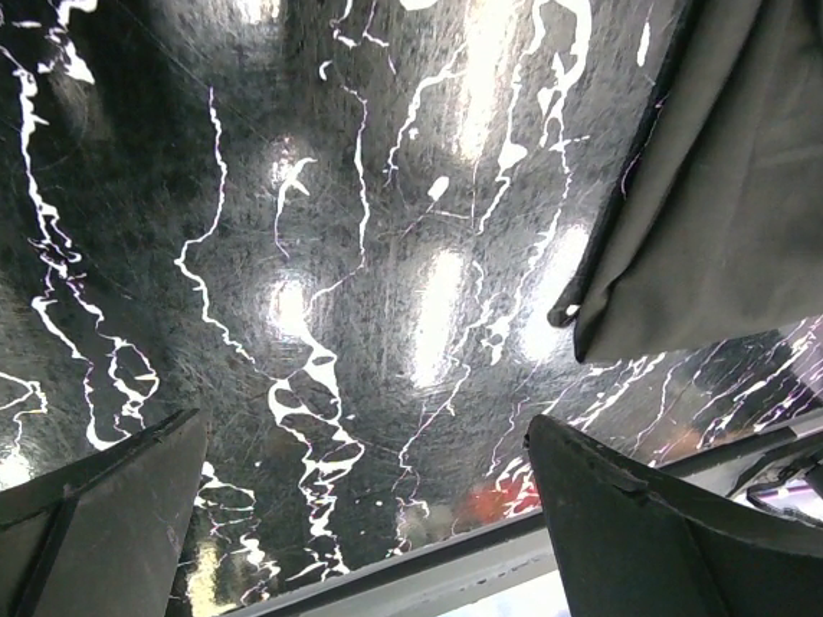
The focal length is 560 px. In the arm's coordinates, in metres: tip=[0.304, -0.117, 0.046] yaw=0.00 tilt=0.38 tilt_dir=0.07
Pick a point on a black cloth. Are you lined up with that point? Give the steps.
Black cloth: at (714, 252)
Going straight down, the gripper lands at: (327, 332)
Error right in the picture ≈ 0.154 m
Error up in the picture ≈ -0.008 m, ignoring height (the point only appears above the landing spot because of the viewpoint)
Picture right, in the arm's axes = (cos(yaw), sin(yaw)) = (cos(0.00), sin(0.00)) = (1.000, 0.000)
Picture up, in the arm's axes = (-sin(yaw), cos(yaw)) = (0.000, 1.000)
Move = error right * picture right + error up * picture up = 0.154 * (1.000, 0.000) + (-0.008) * (0.000, 1.000) = (0.154, -0.008) m
Target = tip + move = (0.304, -0.117) + (0.154, -0.008) = (0.458, -0.125) m
Distance to move = sqrt(0.154^2 + (-0.008)^2) = 0.154 m
Lined up (within 0.02 m)? 0.154 >= 0.02, so no
